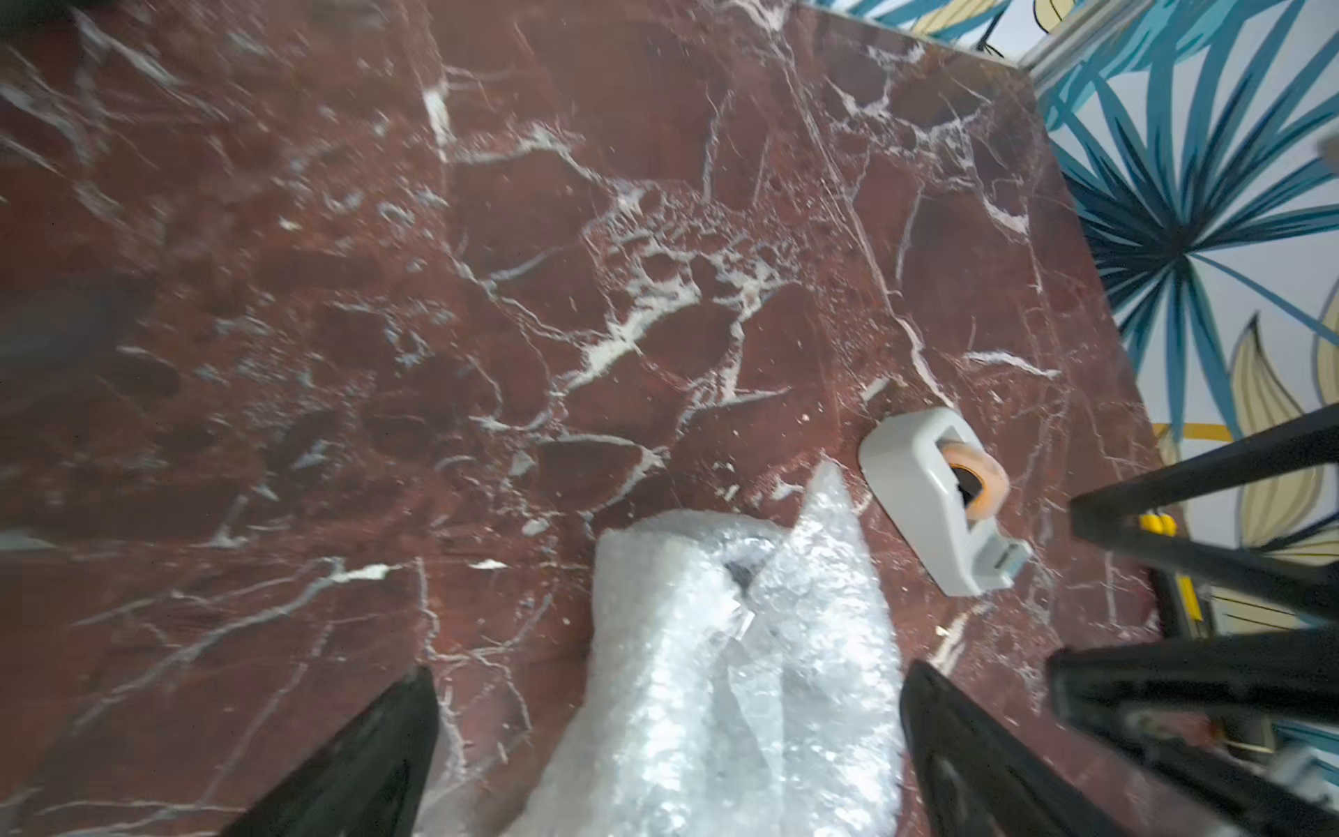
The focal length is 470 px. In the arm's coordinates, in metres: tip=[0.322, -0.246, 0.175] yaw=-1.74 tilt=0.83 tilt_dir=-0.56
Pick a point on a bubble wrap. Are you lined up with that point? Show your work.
Bubble wrap: pixel (736, 730)
Where the gripper would land if lowered straight down: (545, 611)
Error right in the image: about 0.055 m
Error up in the image: about -0.032 m
Image right, in the arm's axes = (cos(yaw), sin(yaw)) = (cos(-1.74), sin(-1.74)) = (-0.168, -0.986)
Image up, in the arm's axes = (-sin(yaw), cos(yaw)) = (0.986, -0.168)
Move = error right * image right + error up * image up = 0.055 * (-0.168, -0.986) + (-0.032) * (0.986, -0.168) = (-0.041, -0.049) m
Goal = tip + move = (0.322, -0.246) + (-0.041, -0.049) = (0.281, -0.295) m
Length of the move = sqrt((-0.041)^2 + (-0.049)^2) = 0.064 m
Lined up (within 0.02 m)? 0.064 >= 0.02, so no
